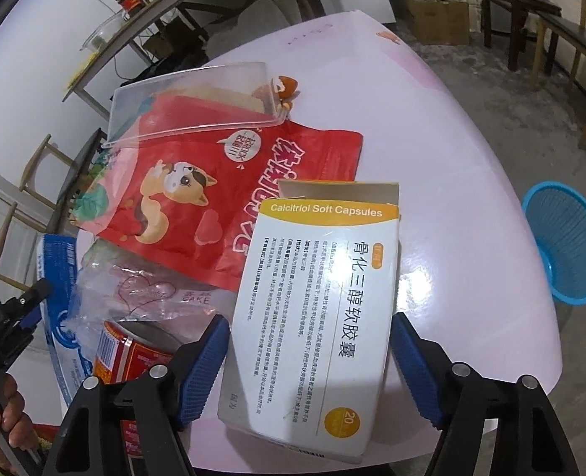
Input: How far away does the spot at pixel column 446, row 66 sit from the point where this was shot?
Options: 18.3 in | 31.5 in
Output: 31.5 in
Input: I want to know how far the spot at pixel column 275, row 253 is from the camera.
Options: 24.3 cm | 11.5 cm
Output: 11.5 cm
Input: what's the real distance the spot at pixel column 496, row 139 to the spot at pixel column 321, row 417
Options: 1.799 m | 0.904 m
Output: 0.904 m
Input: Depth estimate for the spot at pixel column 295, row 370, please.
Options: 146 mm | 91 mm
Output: 91 mm
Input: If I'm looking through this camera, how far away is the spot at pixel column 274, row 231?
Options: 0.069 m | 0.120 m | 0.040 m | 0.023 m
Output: 0.120 m
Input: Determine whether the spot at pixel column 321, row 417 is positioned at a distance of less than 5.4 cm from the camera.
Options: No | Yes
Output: No
